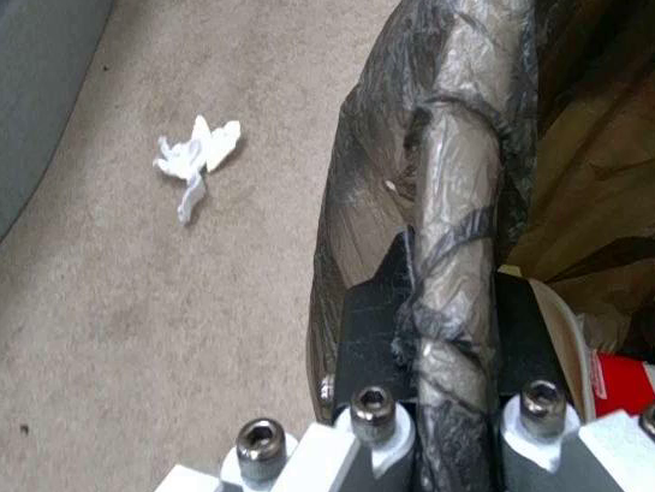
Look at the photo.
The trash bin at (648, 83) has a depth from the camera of 8.0 inches.
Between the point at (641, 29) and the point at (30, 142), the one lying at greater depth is the point at (30, 142).
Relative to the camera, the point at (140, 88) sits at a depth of 38.5 inches.
